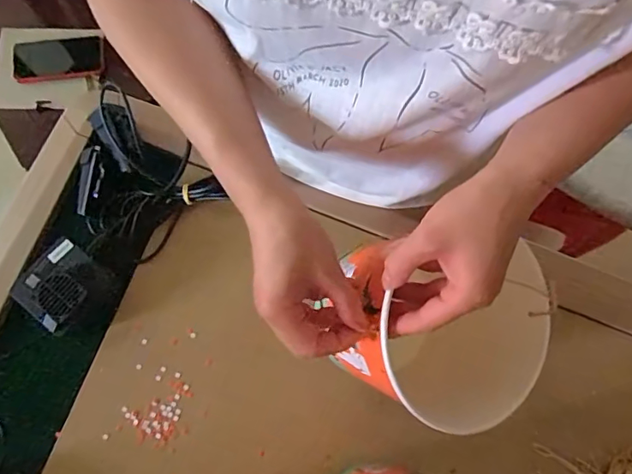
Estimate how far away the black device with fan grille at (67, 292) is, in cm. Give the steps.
Endpoints: (92, 258), (33, 319)
Physical span ≈ 8.5 cm
Span in pixels = √((92 - 33)² + (319 - 258)²) = 85 px
Focal length ≈ 500 px
Depth = focal length · physical span / span in pixels = 500 · 8.5 / 85 = 50.0 cm
